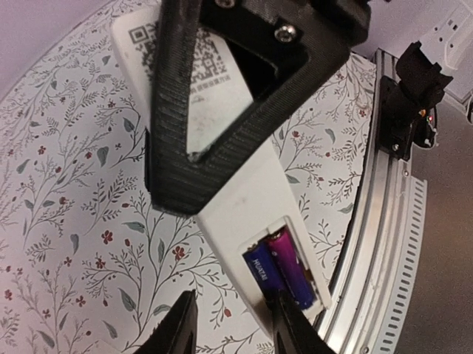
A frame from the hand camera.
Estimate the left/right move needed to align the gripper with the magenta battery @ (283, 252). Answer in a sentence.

Lining my fingers up with the magenta battery @ (283, 252) takes a sideways move of 0.7 inches right.

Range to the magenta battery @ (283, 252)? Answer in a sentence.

The magenta battery @ (283, 252) appears at a camera distance of 3.7 inches.

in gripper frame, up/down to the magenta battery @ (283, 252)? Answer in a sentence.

Aligning the fingers with the magenta battery @ (283, 252), as seen in the wrist camera, takes a vertical move of 0.8 inches up.

